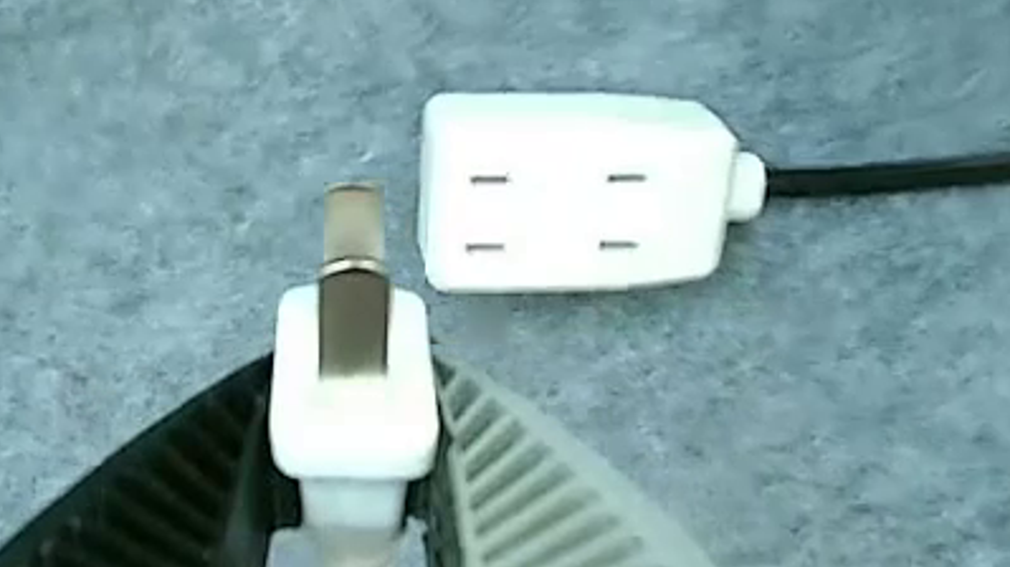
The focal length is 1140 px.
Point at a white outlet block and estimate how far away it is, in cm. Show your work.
Location: (575, 193)
Endpoints: (421, 193), (763, 193)
Size in the image = 763 − 421 = 342 px
Physical size ≈ 5.8 cm
Depth = focal length × physical size / size in the image = 1140 × 5.8 / 342 = 19.3 cm
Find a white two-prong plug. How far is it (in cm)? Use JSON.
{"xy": [355, 398], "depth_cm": 11.7}
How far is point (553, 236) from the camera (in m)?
0.182
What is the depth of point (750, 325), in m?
0.212
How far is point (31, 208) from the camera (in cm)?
20.4
